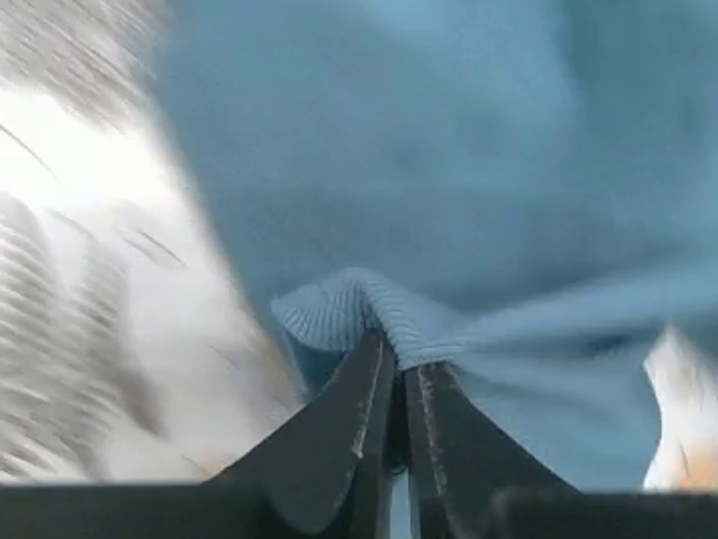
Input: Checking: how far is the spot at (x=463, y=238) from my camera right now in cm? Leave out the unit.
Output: 19.6
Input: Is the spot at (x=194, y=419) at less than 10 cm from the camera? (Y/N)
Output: N
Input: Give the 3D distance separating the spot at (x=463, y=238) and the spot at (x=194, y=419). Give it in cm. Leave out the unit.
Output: 8.3
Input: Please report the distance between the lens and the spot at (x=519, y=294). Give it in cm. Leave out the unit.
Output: 19.3
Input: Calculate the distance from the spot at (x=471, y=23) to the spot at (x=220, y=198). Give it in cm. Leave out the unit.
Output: 7.7
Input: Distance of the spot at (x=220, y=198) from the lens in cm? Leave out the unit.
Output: 19.8
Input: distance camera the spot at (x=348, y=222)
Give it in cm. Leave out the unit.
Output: 19.8
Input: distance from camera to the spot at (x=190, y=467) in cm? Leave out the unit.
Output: 20.7
